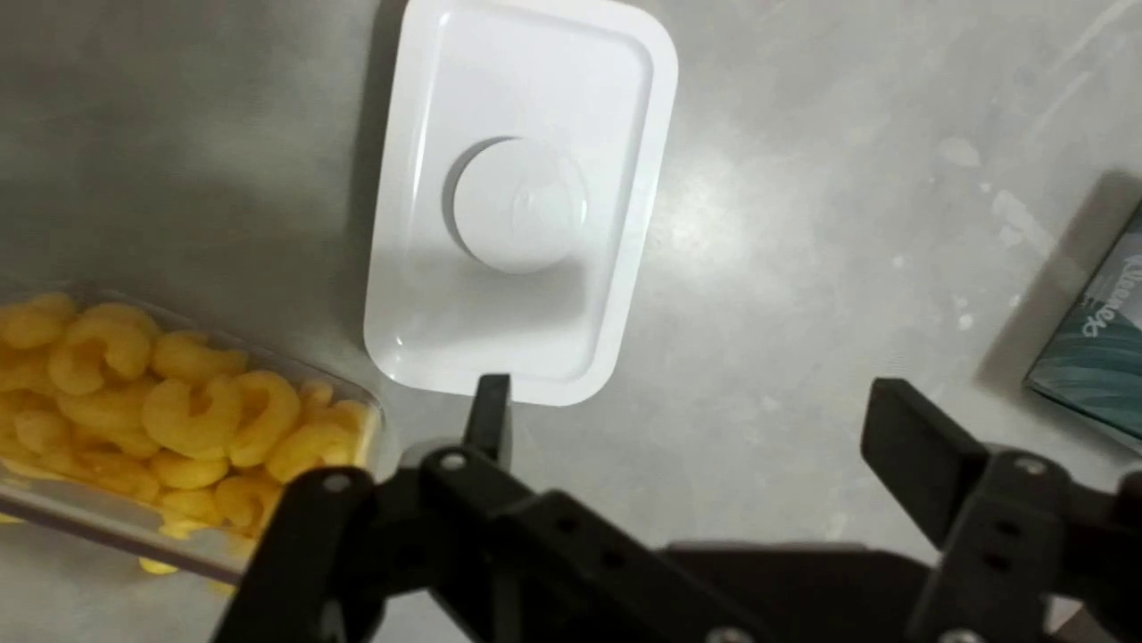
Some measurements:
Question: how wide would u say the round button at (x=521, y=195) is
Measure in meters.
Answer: 0.051 m.

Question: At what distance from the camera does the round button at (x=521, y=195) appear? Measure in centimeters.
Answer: 25.1 cm.

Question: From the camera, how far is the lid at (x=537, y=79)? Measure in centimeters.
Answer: 24.8 cm.

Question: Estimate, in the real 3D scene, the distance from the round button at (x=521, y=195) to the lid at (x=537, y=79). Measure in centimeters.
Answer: 4.4 cm.

